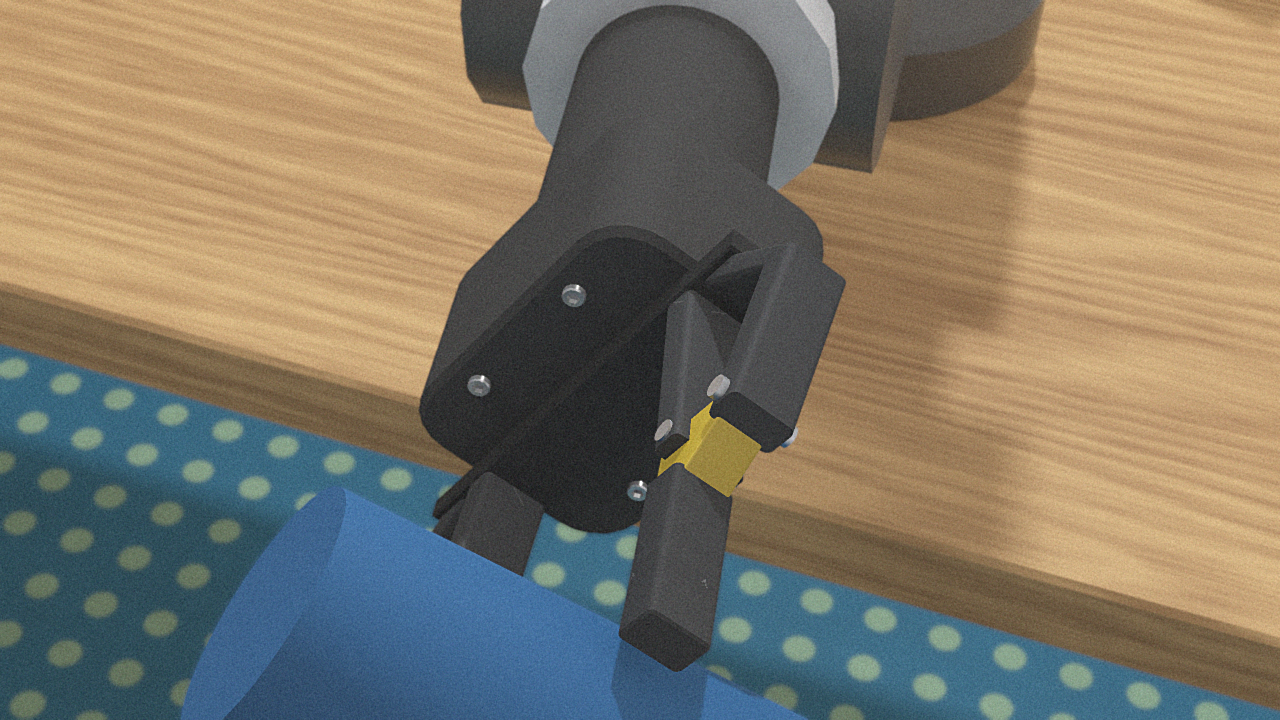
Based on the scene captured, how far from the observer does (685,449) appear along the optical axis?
0.355 meters

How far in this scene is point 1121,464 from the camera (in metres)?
0.598

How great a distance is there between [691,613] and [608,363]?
0.293ft

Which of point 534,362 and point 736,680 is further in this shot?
point 736,680

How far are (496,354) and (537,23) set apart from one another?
0.120 meters

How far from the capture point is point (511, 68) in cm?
54.6

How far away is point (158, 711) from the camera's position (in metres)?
1.662

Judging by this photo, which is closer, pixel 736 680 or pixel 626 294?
pixel 626 294

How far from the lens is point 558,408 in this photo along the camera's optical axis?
1.373 feet

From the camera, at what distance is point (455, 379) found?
16.75 inches

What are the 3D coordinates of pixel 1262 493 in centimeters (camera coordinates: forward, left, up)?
(59.1, -18.4, -3.9)

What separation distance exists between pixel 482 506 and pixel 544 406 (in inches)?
1.01

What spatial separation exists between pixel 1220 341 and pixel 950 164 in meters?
0.118

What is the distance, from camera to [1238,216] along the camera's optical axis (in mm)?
691

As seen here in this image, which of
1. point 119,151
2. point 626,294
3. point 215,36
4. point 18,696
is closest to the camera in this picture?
point 626,294

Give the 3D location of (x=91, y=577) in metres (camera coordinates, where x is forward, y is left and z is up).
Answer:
(1.766, 0.483, -0.192)

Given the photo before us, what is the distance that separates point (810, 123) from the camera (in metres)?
0.513

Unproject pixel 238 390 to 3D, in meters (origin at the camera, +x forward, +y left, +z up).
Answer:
(0.628, 0.126, -0.010)

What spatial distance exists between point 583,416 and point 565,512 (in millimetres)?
36

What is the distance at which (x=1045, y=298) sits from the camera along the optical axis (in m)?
0.653

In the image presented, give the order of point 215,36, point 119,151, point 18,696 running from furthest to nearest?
point 18,696, point 215,36, point 119,151

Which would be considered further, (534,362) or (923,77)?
(923,77)

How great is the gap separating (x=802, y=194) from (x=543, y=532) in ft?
3.842
